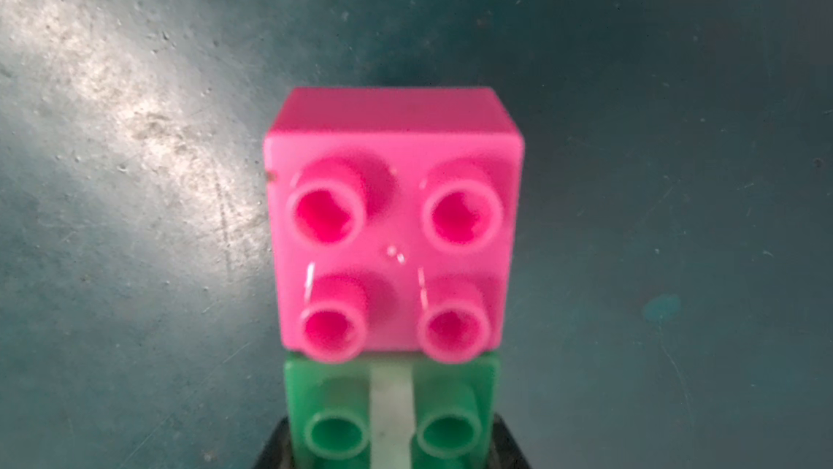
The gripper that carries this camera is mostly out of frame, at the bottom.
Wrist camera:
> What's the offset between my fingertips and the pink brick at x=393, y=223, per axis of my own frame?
right by 0.2 centimeters / up by 5.0 centimeters / back by 0.4 centimeters
